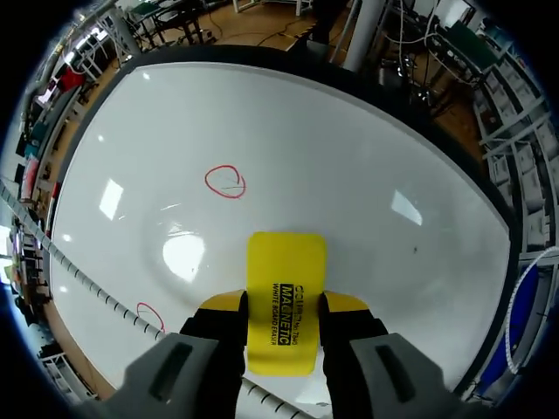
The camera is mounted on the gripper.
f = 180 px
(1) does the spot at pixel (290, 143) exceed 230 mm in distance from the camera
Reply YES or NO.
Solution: NO.
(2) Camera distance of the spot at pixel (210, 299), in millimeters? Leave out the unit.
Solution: 89
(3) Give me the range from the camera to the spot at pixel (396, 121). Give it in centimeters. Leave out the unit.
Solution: 16.7
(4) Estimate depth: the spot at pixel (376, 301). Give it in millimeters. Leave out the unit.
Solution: 134
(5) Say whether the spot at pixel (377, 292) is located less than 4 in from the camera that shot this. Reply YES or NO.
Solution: NO.
